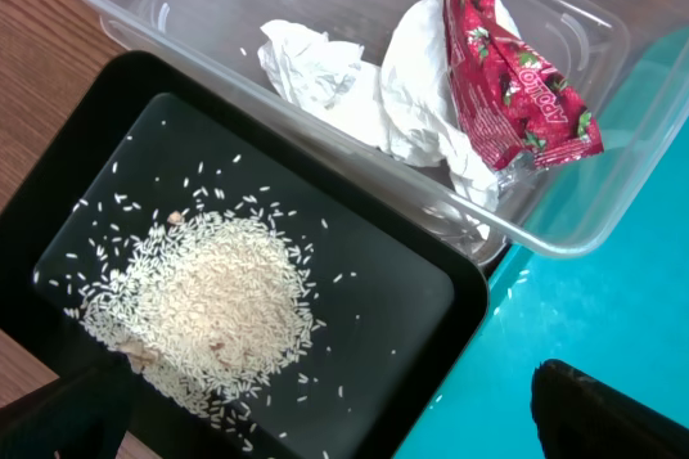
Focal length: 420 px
Q1. What move in the plane perpendicular to the gripper's axis makes the tool tip face the crumpled red snack wrapper at (517,91) head-on?
A1. 9.2 centimeters to the right, 4.2 centimeters up

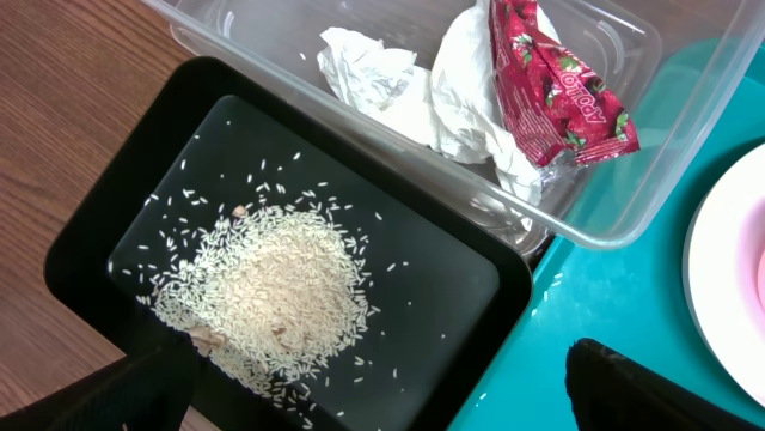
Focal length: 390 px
Q2. What move in the plane perpendicular to the gripper's axis makes the tool tip face the crumpled napkin at (395,96) head-on?
A2. 0.7 centimeters to the right, 3.4 centimeters up

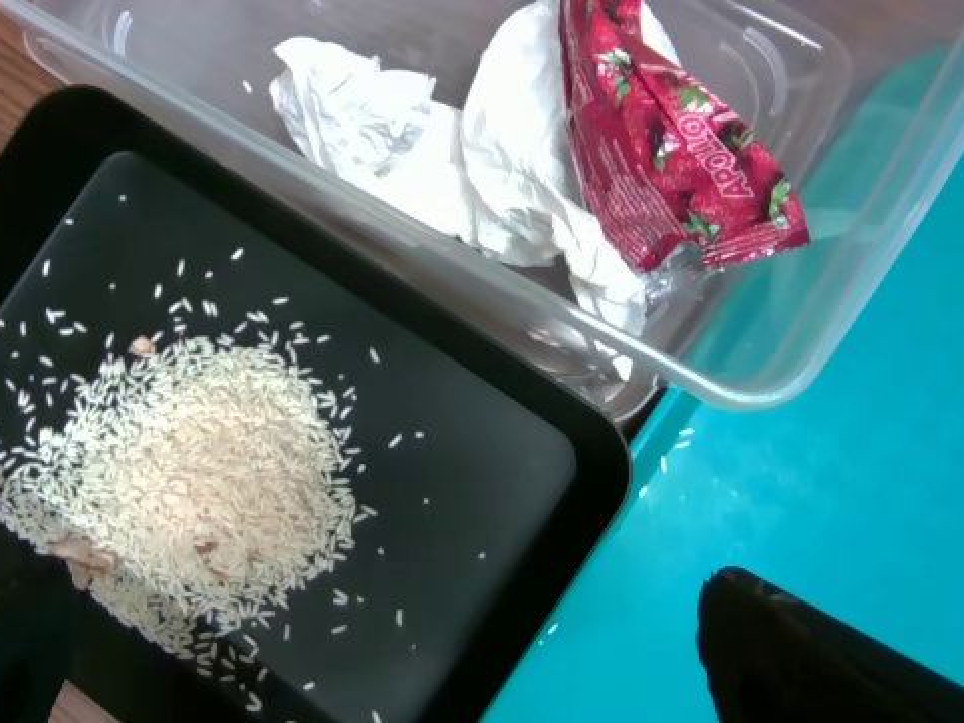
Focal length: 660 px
Q3. What move in the plane perpendicular to the gripper's axis makes the tool tip face the crumpled napkin at (352,121) head-on?
A3. 1.3 centimeters to the left, 4.9 centimeters up

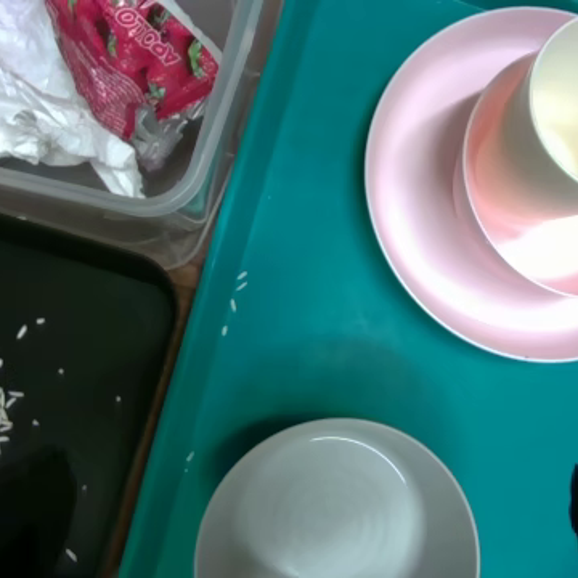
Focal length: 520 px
Q4. What move in the plane perpendicular to the gripper's axis makes the tool tip face the crumpled napkin at (20,119) head-on?
A4. 12.8 centimeters to the left, 4.1 centimeters up

